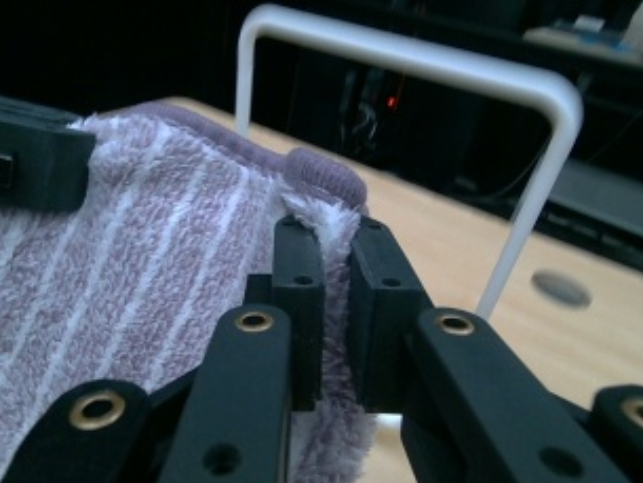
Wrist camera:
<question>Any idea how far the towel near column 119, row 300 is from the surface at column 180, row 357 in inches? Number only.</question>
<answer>1.1</answer>
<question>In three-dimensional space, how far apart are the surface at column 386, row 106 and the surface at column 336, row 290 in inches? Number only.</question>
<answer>81.3</answer>
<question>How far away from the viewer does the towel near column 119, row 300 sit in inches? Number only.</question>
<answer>5.2</answer>
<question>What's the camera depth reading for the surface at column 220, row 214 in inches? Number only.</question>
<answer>4.9</answer>
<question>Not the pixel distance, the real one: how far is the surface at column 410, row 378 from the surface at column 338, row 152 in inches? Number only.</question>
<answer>70.4</answer>
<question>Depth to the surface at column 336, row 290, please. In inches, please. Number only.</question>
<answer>3.7</answer>
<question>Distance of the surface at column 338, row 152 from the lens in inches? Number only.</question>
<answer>71.8</answer>
